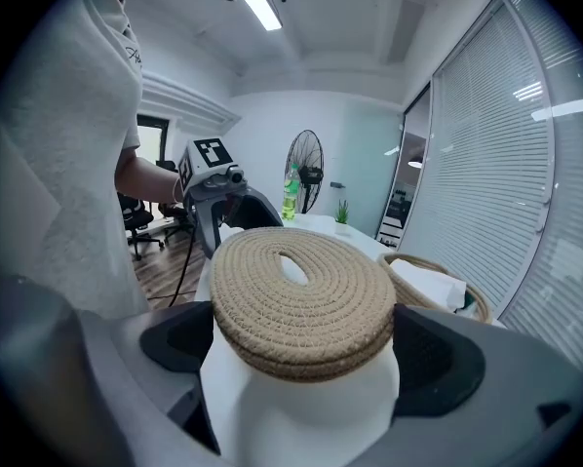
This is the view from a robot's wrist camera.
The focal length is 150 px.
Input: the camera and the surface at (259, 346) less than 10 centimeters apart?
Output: Yes.
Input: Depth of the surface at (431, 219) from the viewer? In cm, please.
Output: Around 82.1 centimeters.
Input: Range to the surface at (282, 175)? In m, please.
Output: Around 2.314 meters.
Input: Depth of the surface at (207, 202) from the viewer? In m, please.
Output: Around 0.197 meters.
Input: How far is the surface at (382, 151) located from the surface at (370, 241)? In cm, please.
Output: Around 192.0 centimeters.
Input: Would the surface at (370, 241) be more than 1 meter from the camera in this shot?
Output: No.
